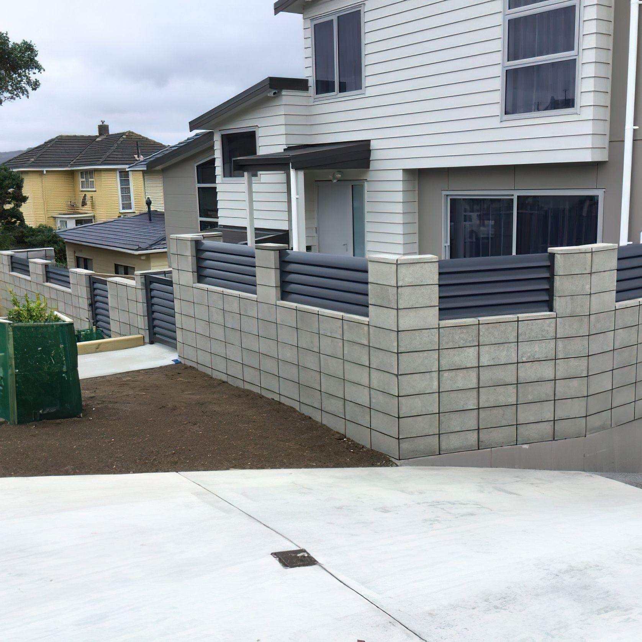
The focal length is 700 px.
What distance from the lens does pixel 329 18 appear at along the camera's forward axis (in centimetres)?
1302

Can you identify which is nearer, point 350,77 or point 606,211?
point 606,211

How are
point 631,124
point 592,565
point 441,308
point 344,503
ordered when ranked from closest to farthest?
point 592,565, point 344,503, point 441,308, point 631,124

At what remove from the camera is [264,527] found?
5195 mm

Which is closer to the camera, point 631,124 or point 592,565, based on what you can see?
point 592,565

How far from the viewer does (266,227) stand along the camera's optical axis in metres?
14.4

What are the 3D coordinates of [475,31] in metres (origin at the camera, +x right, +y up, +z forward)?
(2.30, 4.32, 10.46)

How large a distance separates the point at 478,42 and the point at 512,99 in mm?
1085

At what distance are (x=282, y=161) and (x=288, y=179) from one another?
1.53 m

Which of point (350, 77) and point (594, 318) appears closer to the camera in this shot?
point (594, 318)

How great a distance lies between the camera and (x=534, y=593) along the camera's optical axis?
13.7 ft

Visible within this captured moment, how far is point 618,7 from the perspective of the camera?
9008 mm

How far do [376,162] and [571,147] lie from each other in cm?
391

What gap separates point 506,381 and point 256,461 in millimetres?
2683

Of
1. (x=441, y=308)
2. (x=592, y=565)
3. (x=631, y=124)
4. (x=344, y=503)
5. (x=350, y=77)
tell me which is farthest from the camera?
(x=350, y=77)

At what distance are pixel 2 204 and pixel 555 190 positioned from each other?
30826mm

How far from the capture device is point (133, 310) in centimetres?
1367

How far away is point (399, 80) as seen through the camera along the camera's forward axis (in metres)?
11.8

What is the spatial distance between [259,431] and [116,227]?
20.2 m

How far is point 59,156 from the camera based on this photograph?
4328cm

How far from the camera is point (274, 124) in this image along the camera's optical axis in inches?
535

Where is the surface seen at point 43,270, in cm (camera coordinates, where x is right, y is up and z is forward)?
(-702, 127, 1775)

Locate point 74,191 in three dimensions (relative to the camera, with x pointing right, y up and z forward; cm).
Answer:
(-1520, 799, 4338)
